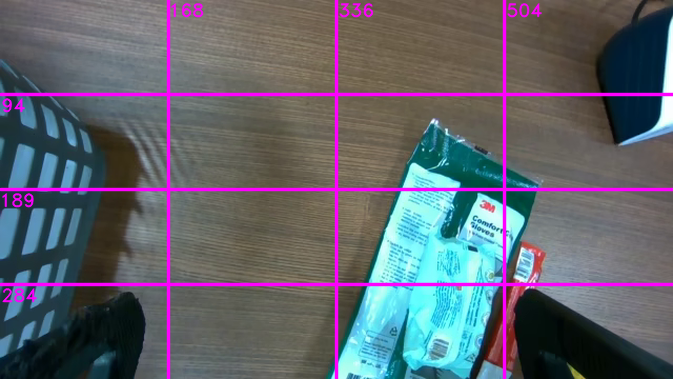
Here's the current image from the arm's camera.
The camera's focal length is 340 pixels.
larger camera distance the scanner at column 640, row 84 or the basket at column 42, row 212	The scanner
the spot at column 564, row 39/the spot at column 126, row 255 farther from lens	The spot at column 564, row 39
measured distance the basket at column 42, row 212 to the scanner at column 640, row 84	49.6 cm
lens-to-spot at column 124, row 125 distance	30.0 cm
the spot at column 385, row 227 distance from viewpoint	31.7 cm
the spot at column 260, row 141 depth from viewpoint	31.7 cm
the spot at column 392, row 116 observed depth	33.8 cm
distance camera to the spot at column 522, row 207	33.8 cm
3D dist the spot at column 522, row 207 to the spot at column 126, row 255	37.0 cm
